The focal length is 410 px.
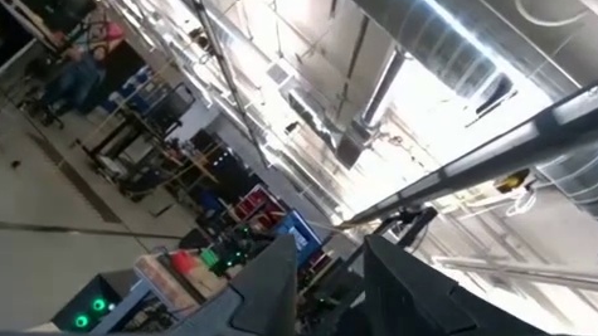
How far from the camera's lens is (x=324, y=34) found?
4.32m

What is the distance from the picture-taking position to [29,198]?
339.0 centimetres

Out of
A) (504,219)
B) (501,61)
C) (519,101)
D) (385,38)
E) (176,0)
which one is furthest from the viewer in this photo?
(176,0)

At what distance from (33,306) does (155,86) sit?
345.1cm

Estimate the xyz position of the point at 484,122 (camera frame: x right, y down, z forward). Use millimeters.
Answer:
(1256, -306, 2779)

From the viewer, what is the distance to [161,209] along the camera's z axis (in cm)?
533.6

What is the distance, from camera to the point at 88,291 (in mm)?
2071

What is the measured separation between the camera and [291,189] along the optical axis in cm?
544.4

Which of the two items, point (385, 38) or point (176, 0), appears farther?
point (176, 0)

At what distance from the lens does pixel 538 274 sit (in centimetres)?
369.1

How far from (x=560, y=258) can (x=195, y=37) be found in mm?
4715

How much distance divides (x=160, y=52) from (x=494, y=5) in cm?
427.7

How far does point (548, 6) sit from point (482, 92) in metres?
0.58

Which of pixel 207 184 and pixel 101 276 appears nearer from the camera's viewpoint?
pixel 101 276

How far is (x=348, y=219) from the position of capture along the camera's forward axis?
5188 mm

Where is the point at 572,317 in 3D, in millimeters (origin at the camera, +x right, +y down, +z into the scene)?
(2542, 1395, 3713)

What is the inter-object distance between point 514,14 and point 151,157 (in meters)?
4.47

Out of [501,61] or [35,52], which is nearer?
[501,61]

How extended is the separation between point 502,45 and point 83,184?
14.323ft

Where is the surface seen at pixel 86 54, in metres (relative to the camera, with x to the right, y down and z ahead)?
(-2.516, -1.336, 4.833)

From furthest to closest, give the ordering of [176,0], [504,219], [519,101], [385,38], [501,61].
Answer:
[176,0], [504,219], [385,38], [519,101], [501,61]

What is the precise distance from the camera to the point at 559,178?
6.683 feet

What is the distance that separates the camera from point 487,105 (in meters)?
2.40
